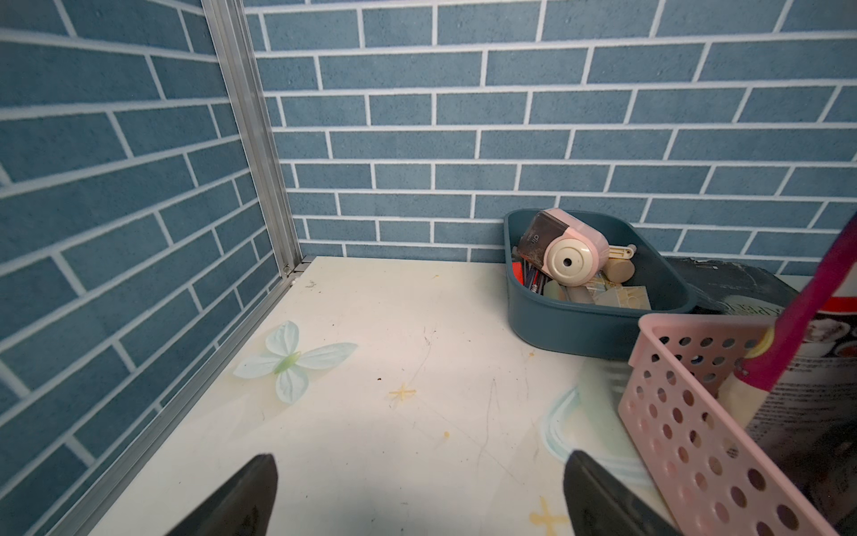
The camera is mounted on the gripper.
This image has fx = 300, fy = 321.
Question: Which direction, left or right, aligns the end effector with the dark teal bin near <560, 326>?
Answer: Right, that's it.

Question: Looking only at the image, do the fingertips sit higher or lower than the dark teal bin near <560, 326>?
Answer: In the image, the fingertips appear lower than the dark teal bin near <560, 326>.

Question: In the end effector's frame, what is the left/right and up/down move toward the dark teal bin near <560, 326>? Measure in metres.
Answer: To center the dark teal bin near <560, 326> on the tool axis, the gripper moves 0.134 m right and 0.071 m down.

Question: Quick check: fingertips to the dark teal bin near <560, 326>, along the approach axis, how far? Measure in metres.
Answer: The dark teal bin near <560, 326> is 0.174 m ahead.

